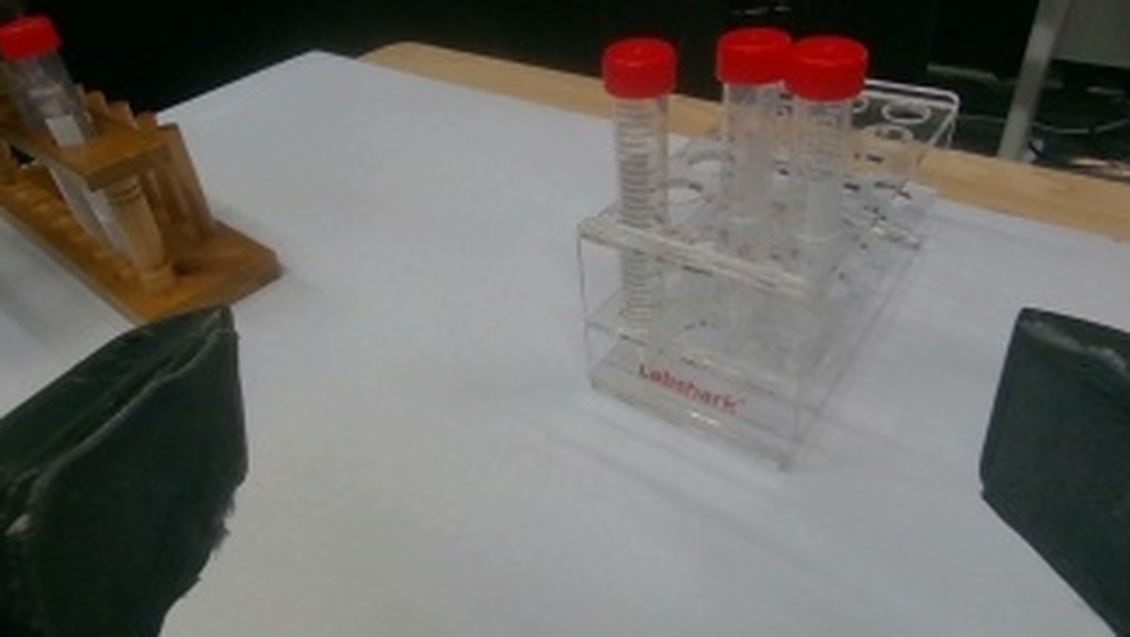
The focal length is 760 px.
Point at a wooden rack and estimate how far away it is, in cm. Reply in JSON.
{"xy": [187, 267], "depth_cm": 36.5}
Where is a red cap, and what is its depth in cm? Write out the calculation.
Location: (641, 61)
Opposite edges: (603, 68), (676, 68)
Size in pixels = 676 − 603 = 73 px
Physical size ≈ 2.1 cm
Distance from the camera = focal length × physical size ÷ size in pixels = 760 × 2.1 ÷ 73 = 21.9 cm
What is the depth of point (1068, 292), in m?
0.310
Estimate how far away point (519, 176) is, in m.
0.441
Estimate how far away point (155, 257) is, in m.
0.341
